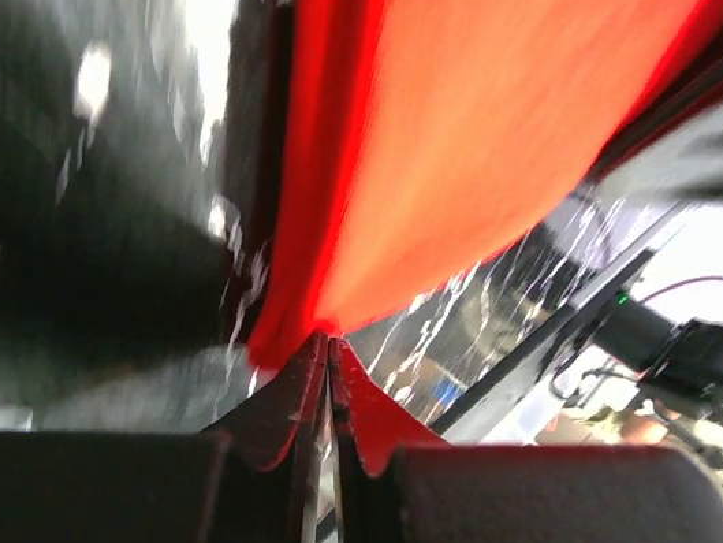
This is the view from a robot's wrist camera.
> Gripper needs to go left or right to reach the red cloth seen at (466, 80)?
Right.
> What is the remaining forward travel for the fingers to reach the red cloth seen at (466, 80)?
36 mm.
